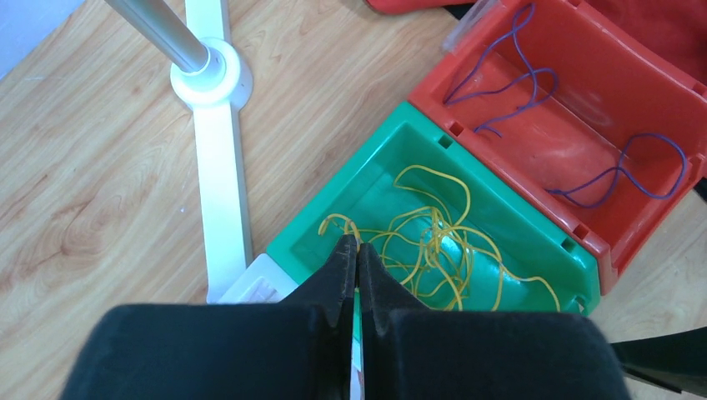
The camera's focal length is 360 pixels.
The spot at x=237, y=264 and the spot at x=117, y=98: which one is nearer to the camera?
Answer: spot at x=237, y=264
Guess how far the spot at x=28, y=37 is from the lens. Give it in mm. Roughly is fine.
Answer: 305
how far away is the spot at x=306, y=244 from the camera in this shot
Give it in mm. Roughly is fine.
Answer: 211
